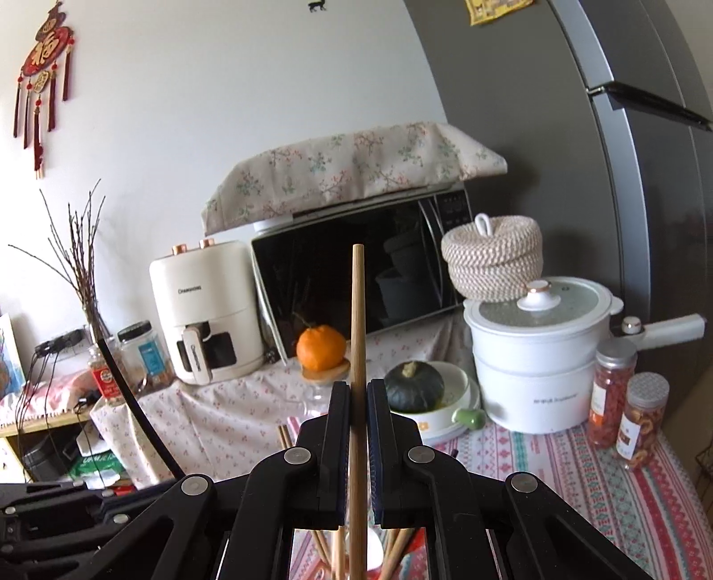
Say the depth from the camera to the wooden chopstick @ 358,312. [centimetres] Roughly 14.7 cm.
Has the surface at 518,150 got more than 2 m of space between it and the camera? nope
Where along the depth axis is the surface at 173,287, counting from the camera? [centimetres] Maybe 61.7 cm.
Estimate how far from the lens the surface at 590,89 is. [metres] 0.396 m or so.
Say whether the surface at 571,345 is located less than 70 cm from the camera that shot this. yep
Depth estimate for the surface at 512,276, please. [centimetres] Its depth is about 44.9 cm.
